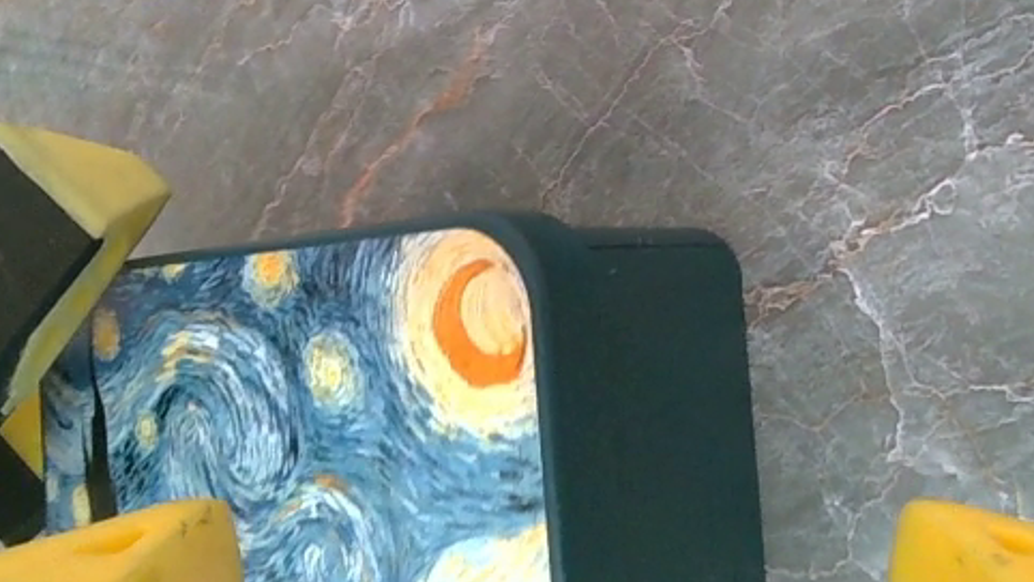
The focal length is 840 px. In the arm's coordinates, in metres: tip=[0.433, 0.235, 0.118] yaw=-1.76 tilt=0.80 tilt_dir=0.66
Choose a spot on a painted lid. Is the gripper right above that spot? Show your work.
Painted lid: pixel (363, 467)
Going straight down, the gripper lands at: (861, 409)
Error right in the picture: about -0.060 m
Error up in the picture: about -0.005 m
Picture right, in the arm's axes = (cos(yaw), sin(yaw)) = (cos(-1.76), sin(-1.76)) = (-0.188, -0.982)
Picture up, in the arm's axes = (-sin(yaw), cos(yaw)) = (0.982, -0.188)
Move = error right * picture right + error up * picture up = -0.060 * (-0.188, -0.982) + (-0.005) * (0.982, -0.188) = (0.006, 0.060) m
Goal = tip + move = (0.433, 0.235) + (0.006, 0.060) = (0.439, 0.295) m
Length of the move = sqrt(0.006^2 + 0.060^2) = 0.060 m
Lined up (within 0.02 m)? 0.060 >= 0.02, so no
